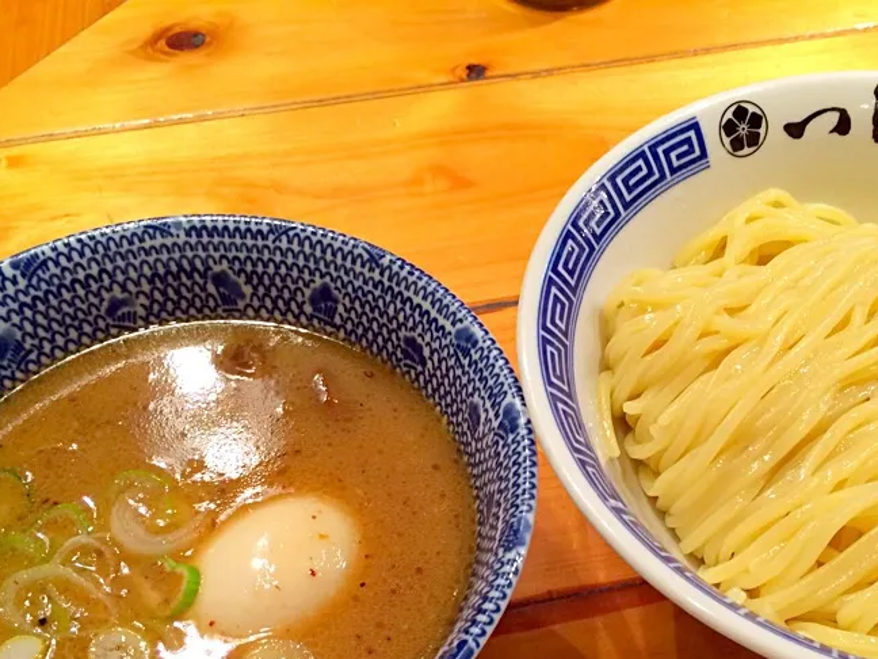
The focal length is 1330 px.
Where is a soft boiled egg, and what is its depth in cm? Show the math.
Position in the image: (274, 566)
Opposite edges: (193, 614), (351, 517)
Span in pixels = sqrt((351 - 193)**2 + (614 - 517)**2) = 185 px
Physical span ~ 4.9 cm
Distance from the camera = focal length * physical span / span in pixels = 1330 * 4.9 / 185 = 35.2 cm
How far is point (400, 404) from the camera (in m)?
0.366
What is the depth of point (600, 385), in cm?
39.4
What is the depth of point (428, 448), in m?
0.359
